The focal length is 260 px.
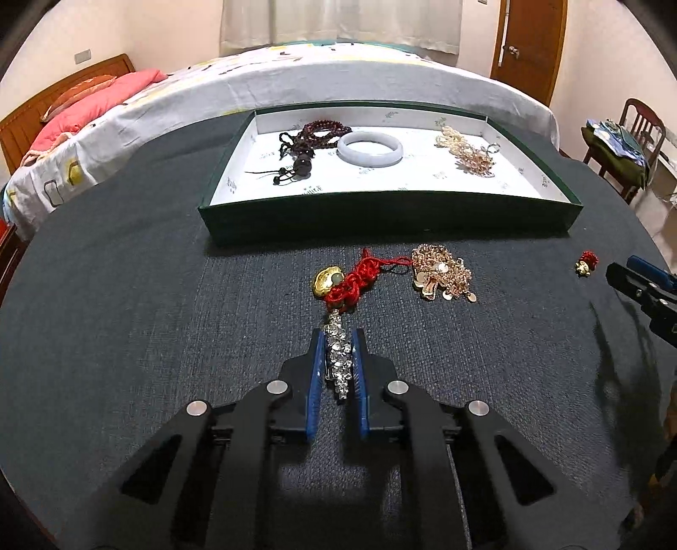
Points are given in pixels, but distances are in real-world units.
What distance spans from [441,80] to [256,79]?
38.7 cm

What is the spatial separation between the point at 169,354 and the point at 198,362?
22 mm

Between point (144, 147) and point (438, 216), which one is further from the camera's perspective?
point (144, 147)

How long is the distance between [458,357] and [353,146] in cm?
23.3

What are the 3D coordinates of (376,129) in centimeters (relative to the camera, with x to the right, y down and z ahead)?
(4.8, -18.1, 29.3)

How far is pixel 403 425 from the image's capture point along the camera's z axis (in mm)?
61

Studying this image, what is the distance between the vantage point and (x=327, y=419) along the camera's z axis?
10.5 cm

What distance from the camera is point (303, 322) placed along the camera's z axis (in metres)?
0.14

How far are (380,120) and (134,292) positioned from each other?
328mm

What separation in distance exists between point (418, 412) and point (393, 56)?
0.79 meters

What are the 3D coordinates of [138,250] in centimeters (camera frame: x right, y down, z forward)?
(-16.7, -1.9, 17.0)

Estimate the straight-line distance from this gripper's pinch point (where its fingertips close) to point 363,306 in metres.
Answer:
0.02

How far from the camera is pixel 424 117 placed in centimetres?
29.2

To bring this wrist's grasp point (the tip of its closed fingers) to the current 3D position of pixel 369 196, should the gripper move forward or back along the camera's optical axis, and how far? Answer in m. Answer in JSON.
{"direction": "forward", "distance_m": 0.019}

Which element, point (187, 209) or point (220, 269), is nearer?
point (220, 269)

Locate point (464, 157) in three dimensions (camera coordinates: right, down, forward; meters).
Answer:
(0.135, -0.124, 0.237)

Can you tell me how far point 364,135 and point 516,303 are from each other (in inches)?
9.03

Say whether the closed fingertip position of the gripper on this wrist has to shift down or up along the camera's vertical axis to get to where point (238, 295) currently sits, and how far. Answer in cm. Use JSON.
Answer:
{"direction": "up", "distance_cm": 2.1}

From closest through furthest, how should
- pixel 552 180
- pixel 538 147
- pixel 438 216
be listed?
pixel 438 216, pixel 552 180, pixel 538 147

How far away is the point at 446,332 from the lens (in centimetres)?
13.1

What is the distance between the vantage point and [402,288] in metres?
0.15

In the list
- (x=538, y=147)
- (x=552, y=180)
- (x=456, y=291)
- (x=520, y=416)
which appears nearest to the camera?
(x=520, y=416)

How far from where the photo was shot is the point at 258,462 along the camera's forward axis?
0.04m

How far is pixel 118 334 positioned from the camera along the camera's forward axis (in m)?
0.12

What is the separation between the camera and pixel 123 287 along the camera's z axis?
14.8 cm

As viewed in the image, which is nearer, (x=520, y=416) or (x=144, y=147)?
(x=520, y=416)

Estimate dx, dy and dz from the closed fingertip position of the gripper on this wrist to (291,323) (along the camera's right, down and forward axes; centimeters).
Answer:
(-2.5, -0.8, 0.5)
